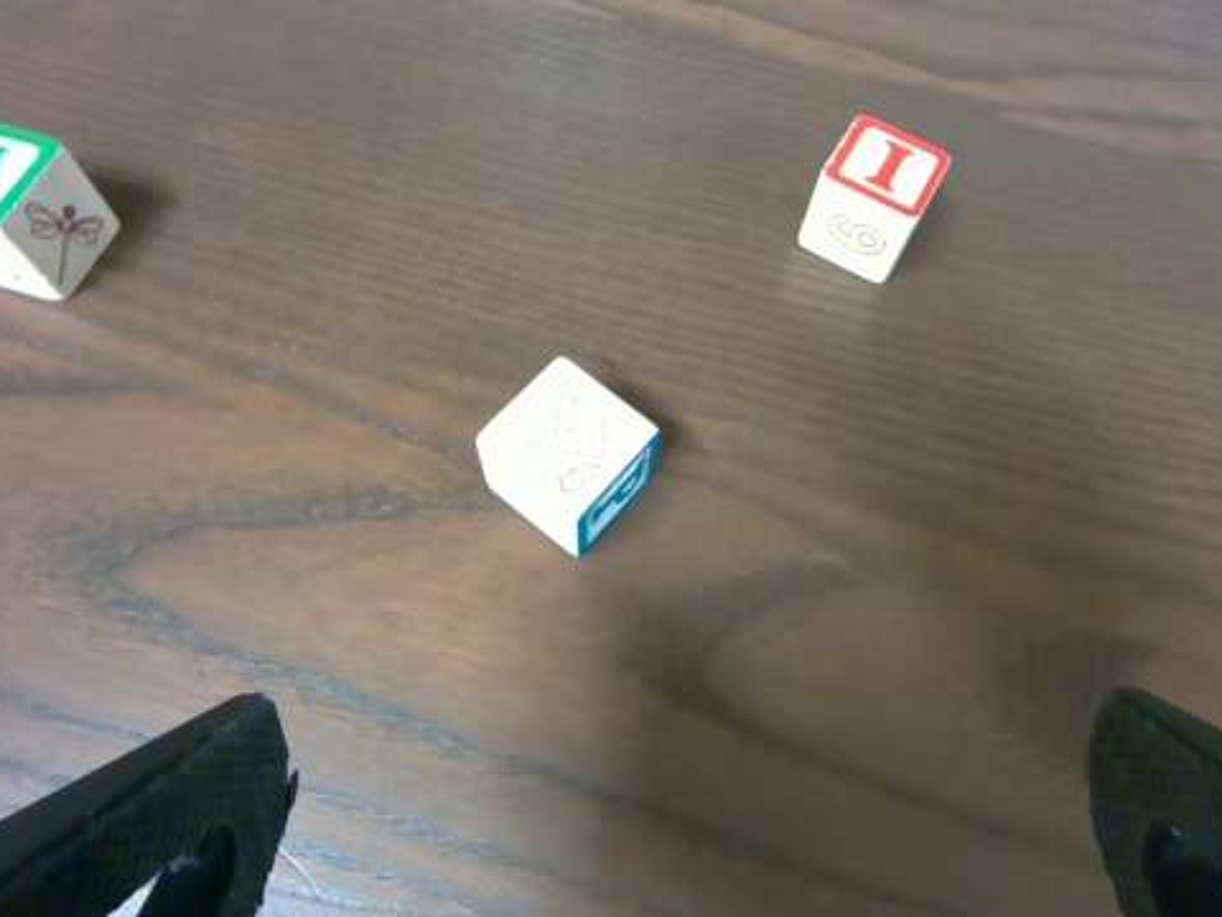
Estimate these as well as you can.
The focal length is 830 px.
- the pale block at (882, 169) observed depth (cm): 23
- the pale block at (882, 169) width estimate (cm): 3
